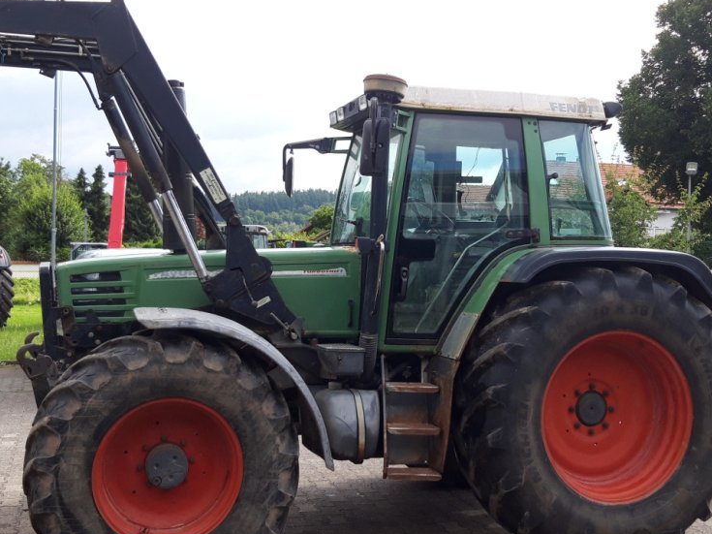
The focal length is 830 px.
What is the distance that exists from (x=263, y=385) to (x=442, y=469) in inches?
46.1

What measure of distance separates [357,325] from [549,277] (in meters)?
1.22

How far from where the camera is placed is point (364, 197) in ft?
17.5

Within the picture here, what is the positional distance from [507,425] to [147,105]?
265 centimetres

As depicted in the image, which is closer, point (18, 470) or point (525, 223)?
point (525, 223)

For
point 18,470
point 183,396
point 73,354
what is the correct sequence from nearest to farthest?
1. point 183,396
2. point 73,354
3. point 18,470

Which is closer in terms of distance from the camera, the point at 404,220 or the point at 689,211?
the point at 404,220

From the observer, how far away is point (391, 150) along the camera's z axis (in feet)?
16.6

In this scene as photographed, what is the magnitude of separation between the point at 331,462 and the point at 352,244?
59.5 inches

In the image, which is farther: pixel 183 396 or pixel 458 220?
pixel 458 220

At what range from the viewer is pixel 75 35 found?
4.36 m

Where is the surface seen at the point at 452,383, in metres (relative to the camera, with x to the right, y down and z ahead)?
(0.56, 0.67, 4.76)

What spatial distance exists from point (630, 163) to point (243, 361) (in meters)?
33.4

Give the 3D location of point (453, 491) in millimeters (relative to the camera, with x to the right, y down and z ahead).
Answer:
(717, 1647, 6083)

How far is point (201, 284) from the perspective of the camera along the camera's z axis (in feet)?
15.8

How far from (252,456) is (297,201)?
8.02ft

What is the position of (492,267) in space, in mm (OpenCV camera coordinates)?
(837, 0, 5075)

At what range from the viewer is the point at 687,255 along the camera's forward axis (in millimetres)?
5005

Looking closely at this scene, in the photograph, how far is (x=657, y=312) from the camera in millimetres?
4781

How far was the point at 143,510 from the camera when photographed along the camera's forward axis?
169 inches

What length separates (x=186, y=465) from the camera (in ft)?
14.2

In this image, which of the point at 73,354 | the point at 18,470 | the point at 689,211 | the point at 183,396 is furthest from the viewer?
the point at 689,211

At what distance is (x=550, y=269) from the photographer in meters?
4.93
